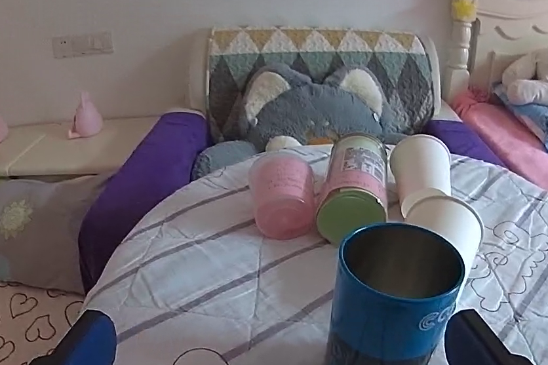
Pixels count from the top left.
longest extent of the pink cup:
0.087 meters
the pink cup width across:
0.056 meters
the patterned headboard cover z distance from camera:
1.108 meters
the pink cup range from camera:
0.384 meters
